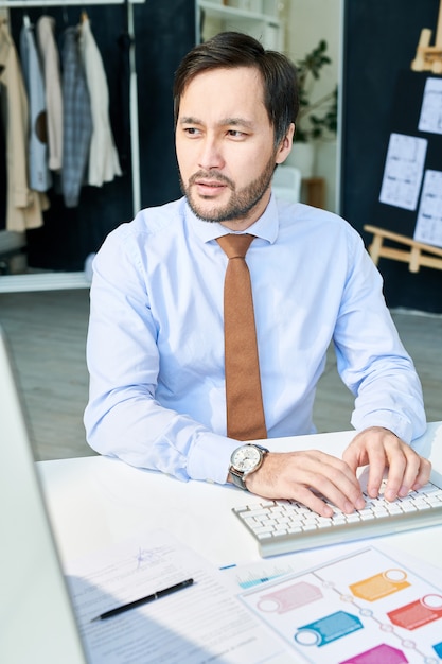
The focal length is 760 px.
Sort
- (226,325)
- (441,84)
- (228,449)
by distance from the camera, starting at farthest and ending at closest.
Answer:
(441,84) > (226,325) > (228,449)

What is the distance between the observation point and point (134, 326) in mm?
1320

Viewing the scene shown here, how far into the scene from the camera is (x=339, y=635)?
0.70m

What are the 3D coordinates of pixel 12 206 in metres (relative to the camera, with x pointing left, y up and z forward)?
(1.36, 0.82, 4.96)

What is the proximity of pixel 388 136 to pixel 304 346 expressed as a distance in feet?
11.9

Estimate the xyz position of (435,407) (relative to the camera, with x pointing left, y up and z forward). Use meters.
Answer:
(-0.94, -0.33, 3.33)

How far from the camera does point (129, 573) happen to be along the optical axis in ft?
2.63

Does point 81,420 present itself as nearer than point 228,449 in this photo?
No

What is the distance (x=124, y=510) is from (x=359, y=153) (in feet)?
14.2

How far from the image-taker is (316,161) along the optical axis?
274 inches

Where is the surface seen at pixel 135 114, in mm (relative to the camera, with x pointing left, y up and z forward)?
(553, 1402, 4887)

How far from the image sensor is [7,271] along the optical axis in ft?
18.7

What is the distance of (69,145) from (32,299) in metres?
1.13

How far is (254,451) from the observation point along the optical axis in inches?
41.9

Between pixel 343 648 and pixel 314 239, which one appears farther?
pixel 314 239

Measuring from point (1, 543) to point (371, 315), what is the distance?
4.04 ft

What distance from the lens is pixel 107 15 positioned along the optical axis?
513cm

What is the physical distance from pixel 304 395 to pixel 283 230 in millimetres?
321

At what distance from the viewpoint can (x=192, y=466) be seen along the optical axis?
1054 mm

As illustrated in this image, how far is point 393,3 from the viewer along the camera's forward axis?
463 cm

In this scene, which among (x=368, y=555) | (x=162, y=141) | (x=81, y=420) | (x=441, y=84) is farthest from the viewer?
(x=162, y=141)

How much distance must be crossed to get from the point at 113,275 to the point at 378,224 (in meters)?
3.62

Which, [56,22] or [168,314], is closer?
[168,314]
